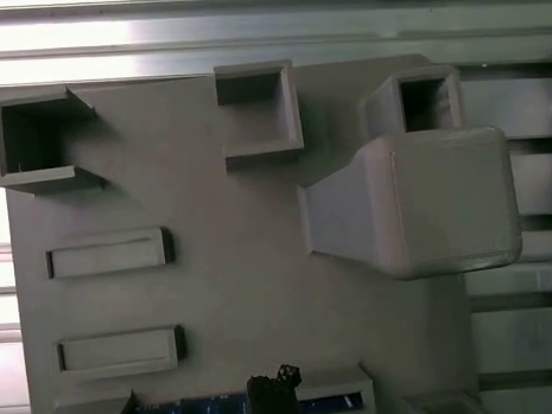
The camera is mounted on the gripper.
From the lens, the grey moulded tray seen at (221, 278) is about 223 mm away.
Taking depth into account, the grey moulded tray seen at (221, 278) and pixel (195, 104) are 84 mm apart.
Relative to the camera, pixel (303, 260) sits at a depth of 228 mm.
From pixel (547, 333) to pixel (20, 120) it is 273 mm.
Along the camera's viewing axis, pixel (547, 333) is 247 mm out.
